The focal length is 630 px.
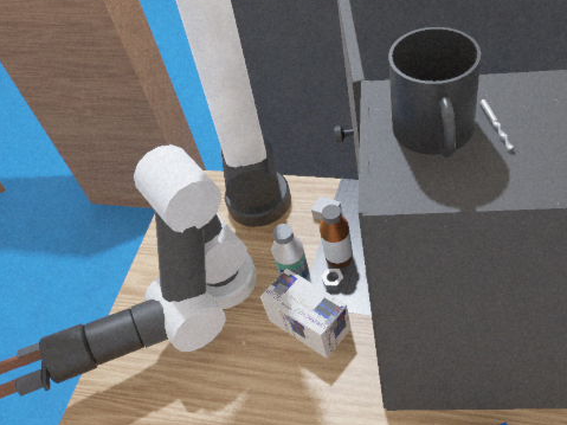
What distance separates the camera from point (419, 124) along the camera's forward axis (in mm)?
557

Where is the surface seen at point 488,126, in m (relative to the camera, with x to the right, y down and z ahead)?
(0.198, -0.084, 0.592)

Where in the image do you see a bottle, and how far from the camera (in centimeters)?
(289, 252), 96.8 centimeters

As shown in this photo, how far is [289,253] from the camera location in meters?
0.97

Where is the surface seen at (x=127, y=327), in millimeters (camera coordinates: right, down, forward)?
(-219, 163, 910)

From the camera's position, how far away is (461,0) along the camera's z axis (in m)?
1.21

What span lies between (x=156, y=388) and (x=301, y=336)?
0.766 ft

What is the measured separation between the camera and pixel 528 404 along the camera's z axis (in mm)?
832

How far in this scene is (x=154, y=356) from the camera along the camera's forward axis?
1012 millimetres

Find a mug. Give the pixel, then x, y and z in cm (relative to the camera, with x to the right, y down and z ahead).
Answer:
[432, 98], at (12.8, -9.8, 52.9)

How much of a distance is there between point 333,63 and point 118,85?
0.76 meters

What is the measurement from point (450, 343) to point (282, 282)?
32.3cm

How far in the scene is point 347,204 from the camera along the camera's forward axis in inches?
44.99

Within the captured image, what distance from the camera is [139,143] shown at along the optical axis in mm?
2076

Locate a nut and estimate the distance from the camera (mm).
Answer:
(330, 275), 1040 mm

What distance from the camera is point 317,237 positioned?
110.6 cm
